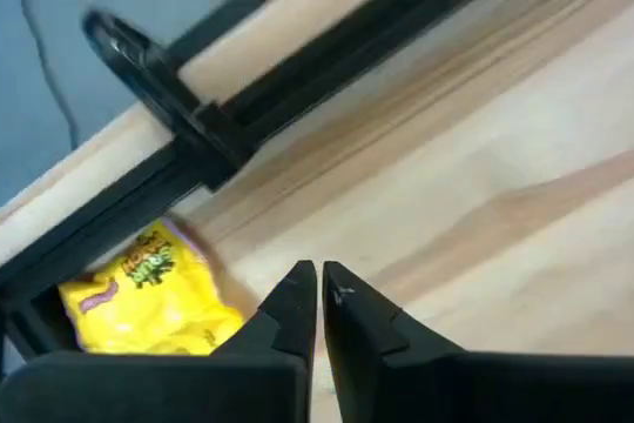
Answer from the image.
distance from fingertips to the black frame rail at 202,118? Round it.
about 7 centimeters
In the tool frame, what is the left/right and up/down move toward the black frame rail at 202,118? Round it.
left: 4 centimeters, up: 4 centimeters
